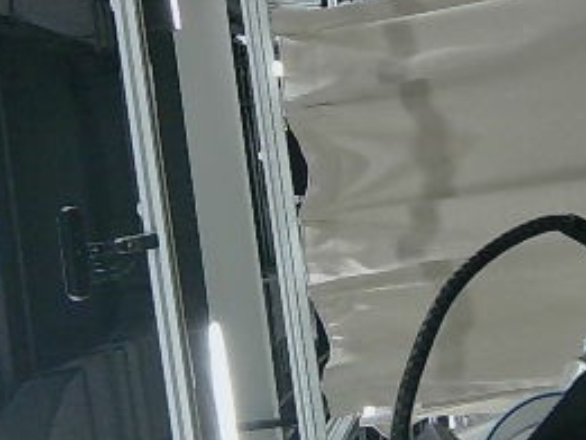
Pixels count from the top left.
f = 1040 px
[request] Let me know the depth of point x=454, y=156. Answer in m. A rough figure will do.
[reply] Approximately 1.9 metres.
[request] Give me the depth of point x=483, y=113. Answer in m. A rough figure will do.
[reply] Maybe 1.9 metres.
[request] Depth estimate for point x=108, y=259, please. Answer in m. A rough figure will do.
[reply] It's roughly 1.4 metres from the lens.
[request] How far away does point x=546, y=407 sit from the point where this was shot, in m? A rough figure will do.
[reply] I'd say 0.4 metres.
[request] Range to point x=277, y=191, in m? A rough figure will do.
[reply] 2.0 metres from the camera.
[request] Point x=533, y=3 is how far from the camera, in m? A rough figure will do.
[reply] 1.9 metres.
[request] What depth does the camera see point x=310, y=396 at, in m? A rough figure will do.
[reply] That's 2.1 metres.
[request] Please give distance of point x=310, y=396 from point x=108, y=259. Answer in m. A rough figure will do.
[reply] Close to 0.7 metres.
